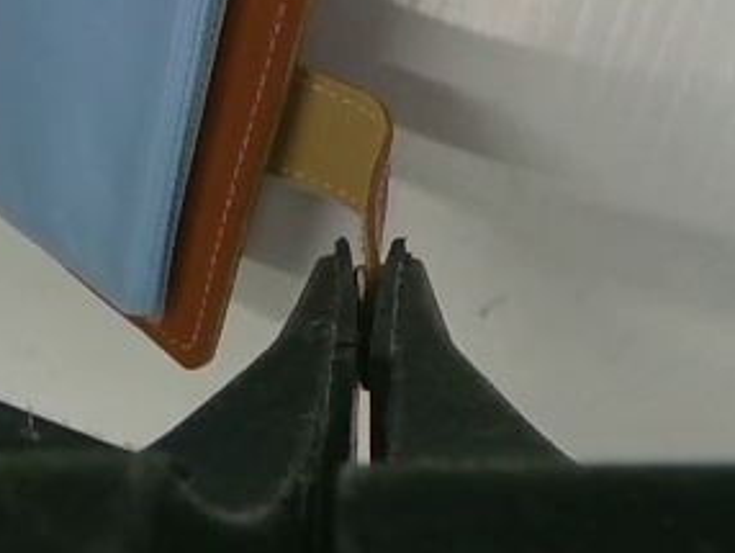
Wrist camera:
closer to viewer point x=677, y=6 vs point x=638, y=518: point x=638, y=518
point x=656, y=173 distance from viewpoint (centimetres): 17.9
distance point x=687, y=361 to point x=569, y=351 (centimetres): 2.3
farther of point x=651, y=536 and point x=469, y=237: point x=469, y=237
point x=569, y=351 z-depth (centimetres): 20.0
